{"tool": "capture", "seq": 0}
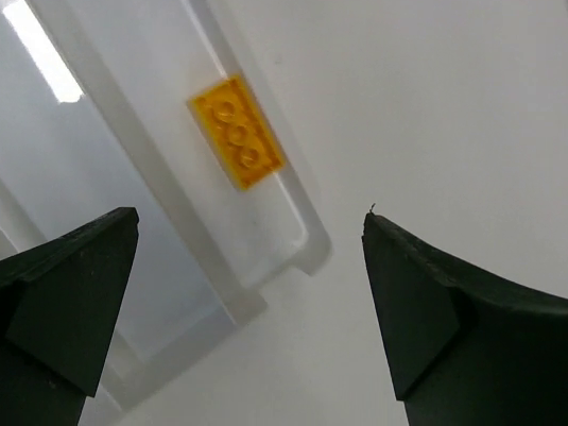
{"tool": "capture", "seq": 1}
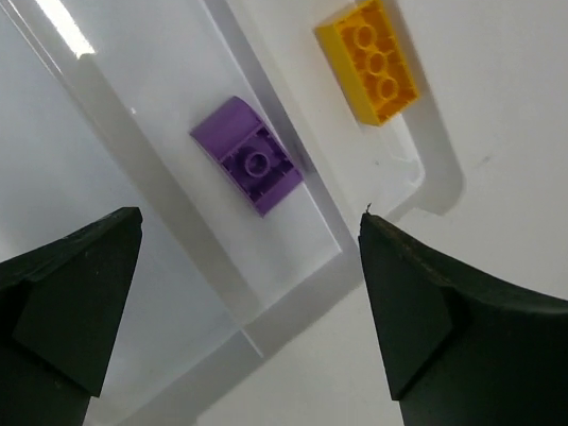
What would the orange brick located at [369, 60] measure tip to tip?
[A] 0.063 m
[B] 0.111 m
[A]
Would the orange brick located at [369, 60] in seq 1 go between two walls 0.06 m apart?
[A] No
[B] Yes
[B]
